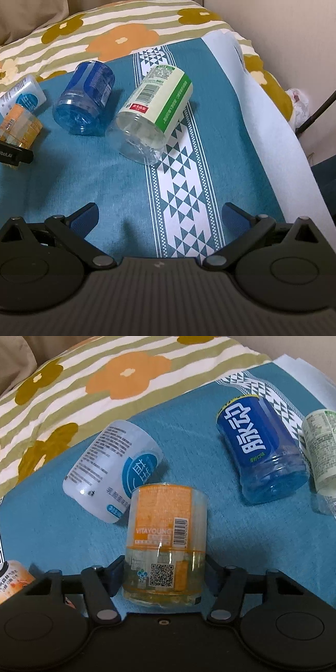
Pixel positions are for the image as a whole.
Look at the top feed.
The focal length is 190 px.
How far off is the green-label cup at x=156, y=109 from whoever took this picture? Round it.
0.18 metres

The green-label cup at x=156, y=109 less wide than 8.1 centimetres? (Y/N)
Y

